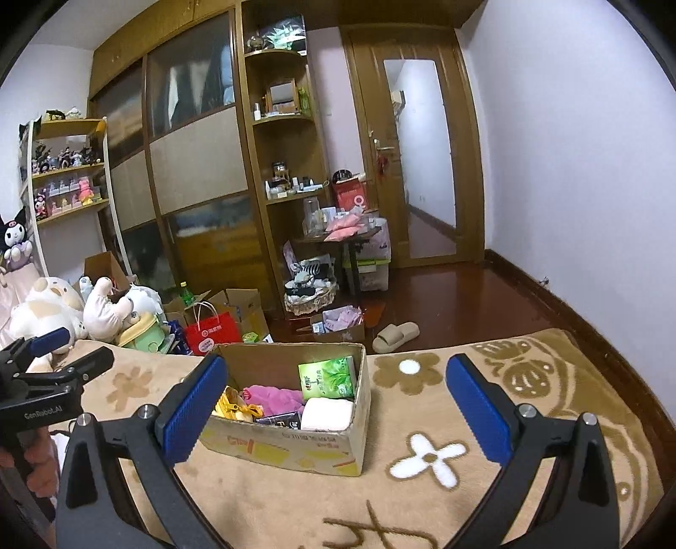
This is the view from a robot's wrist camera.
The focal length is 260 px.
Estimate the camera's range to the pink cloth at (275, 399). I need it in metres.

~0.35 m

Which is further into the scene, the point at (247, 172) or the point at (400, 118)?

the point at (400, 118)

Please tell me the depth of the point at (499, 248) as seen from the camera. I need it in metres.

~1.73 m

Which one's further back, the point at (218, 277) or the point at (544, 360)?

the point at (218, 277)

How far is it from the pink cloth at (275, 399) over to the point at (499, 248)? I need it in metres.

~1.97 m

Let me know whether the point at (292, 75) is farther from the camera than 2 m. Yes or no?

no

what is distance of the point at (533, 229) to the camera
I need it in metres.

~1.24 m

